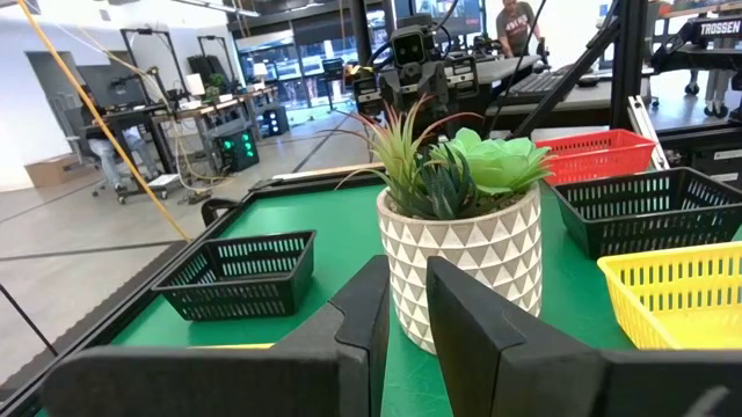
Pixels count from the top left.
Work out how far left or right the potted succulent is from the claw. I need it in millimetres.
48mm to the right
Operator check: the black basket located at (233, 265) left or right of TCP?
left
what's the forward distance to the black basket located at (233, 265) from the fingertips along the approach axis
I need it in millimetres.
333mm
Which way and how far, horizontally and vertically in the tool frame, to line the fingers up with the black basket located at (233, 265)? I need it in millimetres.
192mm to the left, 175mm down
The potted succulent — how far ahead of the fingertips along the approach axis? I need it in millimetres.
153mm
